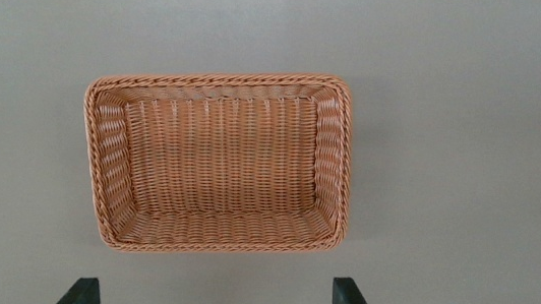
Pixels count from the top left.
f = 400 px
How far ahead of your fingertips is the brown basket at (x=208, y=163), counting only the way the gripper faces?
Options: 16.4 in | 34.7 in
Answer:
16.4 in
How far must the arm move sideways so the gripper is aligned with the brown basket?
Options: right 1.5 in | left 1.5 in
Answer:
left 1.5 in
